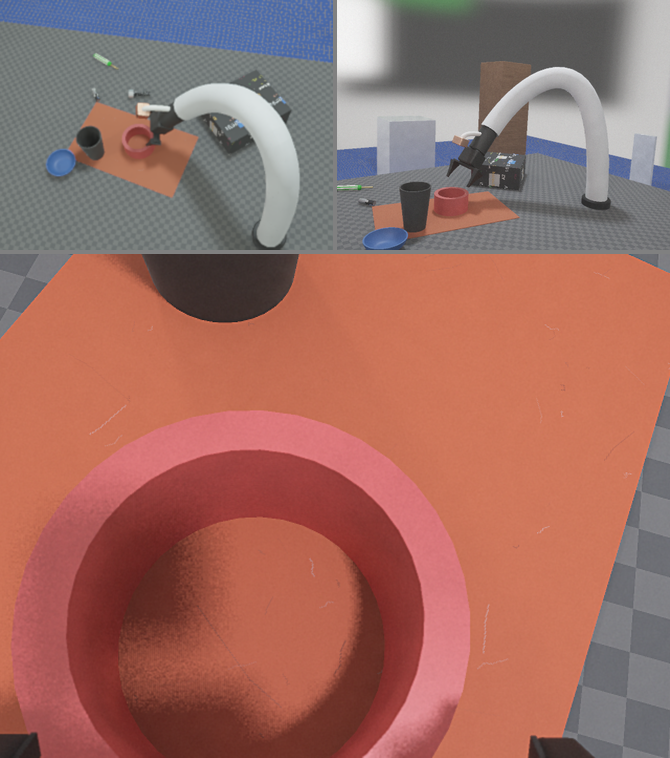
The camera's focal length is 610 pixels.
The picture puts the point at (157, 648) at a depth of 0.173 meters.
Relative to the camera, the point at (641, 665) sits at a depth of 0.188 meters.
The distance between the lens and the point at (198, 361) is 0.207 meters.
The point at (636, 724) and the point at (399, 500) differ in depth, and the closer of them is the point at (399, 500).
Between the point at (383, 484) and the point at (22, 547), the one more in the foreground is the point at (383, 484).
The 3D distance between the point at (198, 361) and the point at (157, 648) comes to 0.095 meters.
